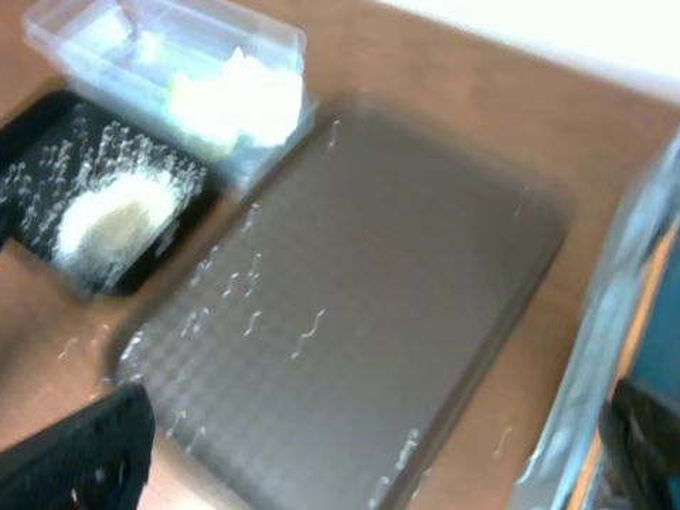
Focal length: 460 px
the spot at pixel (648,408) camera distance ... 8 centimetres
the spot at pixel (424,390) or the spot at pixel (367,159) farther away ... The spot at pixel (367,159)
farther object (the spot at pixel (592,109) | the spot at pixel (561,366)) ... The spot at pixel (592,109)
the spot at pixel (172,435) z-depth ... 41 centimetres
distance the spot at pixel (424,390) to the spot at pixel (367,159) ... 25 centimetres
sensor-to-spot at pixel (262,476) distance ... 38 centimetres
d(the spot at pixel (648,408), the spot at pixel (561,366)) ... 34 centimetres
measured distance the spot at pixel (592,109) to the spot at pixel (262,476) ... 50 centimetres
